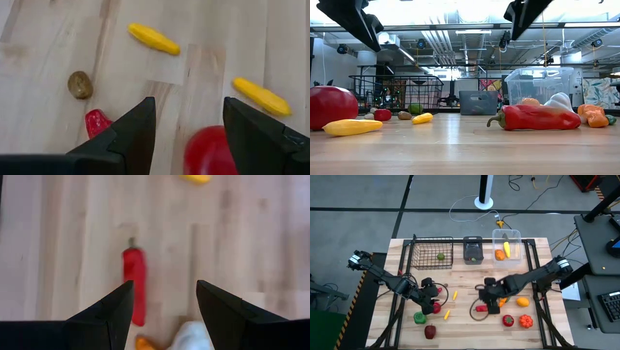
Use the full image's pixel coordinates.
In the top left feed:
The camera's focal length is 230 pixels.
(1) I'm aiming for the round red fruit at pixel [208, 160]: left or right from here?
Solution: right
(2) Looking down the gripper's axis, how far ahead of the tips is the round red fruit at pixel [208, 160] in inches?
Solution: approximately 2.0 in
